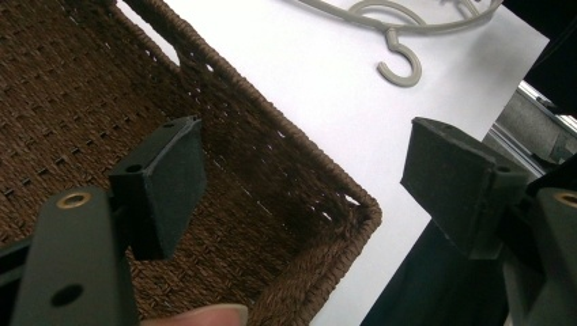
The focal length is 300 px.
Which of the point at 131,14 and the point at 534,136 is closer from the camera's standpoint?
the point at 131,14

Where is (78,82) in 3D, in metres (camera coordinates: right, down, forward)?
(-0.183, -0.071, 0.255)

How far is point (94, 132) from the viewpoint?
0.24m

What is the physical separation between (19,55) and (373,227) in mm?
318

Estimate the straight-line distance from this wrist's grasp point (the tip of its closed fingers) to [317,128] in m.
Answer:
0.20

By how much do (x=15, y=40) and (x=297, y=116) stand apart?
0.26 metres

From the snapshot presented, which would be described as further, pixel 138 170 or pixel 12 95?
pixel 12 95

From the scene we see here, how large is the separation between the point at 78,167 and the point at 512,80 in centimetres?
53.5

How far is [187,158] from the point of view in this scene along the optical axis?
0.10 metres

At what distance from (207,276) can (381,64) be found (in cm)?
30.0

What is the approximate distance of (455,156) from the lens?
0.09 m

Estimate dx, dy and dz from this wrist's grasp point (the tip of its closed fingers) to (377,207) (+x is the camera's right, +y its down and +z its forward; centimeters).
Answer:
(4.0, 2.7, 4.0)

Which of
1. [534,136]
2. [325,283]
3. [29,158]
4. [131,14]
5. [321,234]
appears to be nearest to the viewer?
[325,283]

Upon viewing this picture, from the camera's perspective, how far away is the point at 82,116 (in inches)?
9.62

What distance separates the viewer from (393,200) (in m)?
0.29

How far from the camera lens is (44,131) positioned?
0.760 feet

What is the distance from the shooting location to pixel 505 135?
1.38 metres

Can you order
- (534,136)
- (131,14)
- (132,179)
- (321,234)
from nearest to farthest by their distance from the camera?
(132,179) → (321,234) → (131,14) → (534,136)

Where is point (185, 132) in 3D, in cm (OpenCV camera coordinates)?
(-3.3, -1.0, 9.6)

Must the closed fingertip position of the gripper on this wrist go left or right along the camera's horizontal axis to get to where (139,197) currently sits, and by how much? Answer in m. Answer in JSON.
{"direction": "left", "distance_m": 0.043}

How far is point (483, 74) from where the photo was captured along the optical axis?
0.41 metres

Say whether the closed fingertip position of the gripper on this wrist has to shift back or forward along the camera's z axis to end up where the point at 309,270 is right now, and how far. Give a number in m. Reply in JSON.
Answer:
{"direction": "forward", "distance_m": 0.050}

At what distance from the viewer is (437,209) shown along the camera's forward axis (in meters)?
0.10

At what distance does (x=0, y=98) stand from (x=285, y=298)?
0.27m

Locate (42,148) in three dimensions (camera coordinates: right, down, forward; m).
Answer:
(-0.190, -0.011, 0.226)

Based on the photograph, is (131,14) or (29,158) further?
(131,14)

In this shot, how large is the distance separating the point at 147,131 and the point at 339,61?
0.22m
